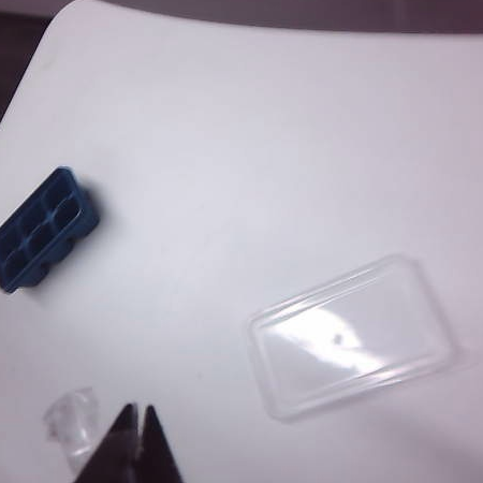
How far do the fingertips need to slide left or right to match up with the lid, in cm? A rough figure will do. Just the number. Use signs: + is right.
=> 11
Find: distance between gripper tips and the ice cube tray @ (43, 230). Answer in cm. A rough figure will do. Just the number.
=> 37
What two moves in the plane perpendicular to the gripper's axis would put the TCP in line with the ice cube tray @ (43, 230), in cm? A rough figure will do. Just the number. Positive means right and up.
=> -12, -15
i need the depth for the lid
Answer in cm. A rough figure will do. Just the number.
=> 29
